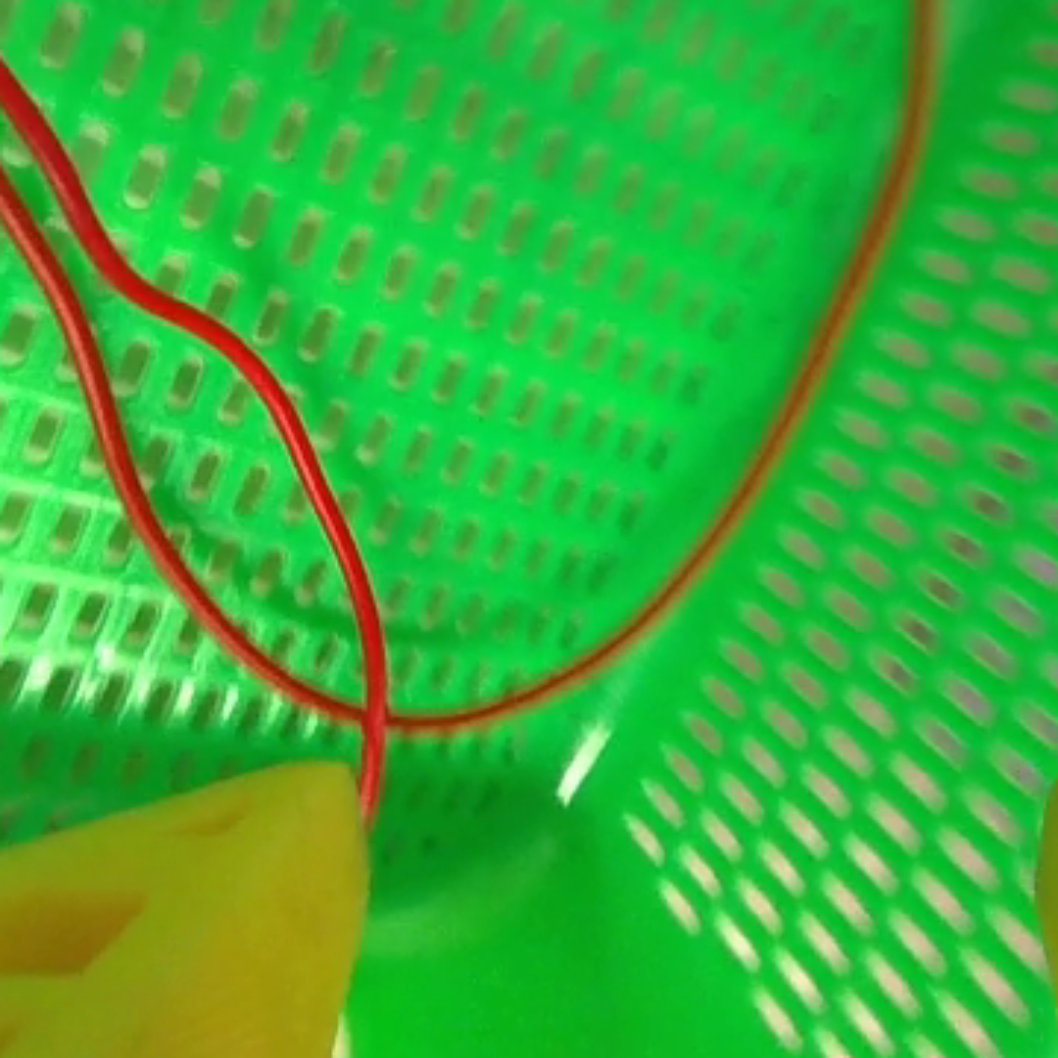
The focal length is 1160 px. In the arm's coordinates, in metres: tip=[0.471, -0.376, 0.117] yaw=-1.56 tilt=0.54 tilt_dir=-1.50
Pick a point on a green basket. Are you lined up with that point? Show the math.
Green basket: at (456, 27)
Going straight down, the gripper lands at: (380, 427)
Error right in the image ≈ 0.016 m
Error up in the image ≈ 0.054 m
Image right, in the arm's axes = (cos(yaw), sin(yaw)) = (cos(-1.56), sin(-1.56)) = (0.011, -1.000)
Image up, in the arm's axes = (-sin(yaw), cos(yaw)) = (1.000, 0.011)
Move = error right · image right + error up · image up = 0.016 · (0.011, -1.000) + 0.054 · (1.000, 0.011) = (0.054, -0.015) m
Goal = tip + move = (0.471, -0.376) + (0.054, -0.015) = (0.525, -0.391) m
Length of the move = √(0.054² + (-0.015)²) = 0.056 m
Lined up (within 0.02 m)? 0.056 ≥ 0.02, so no
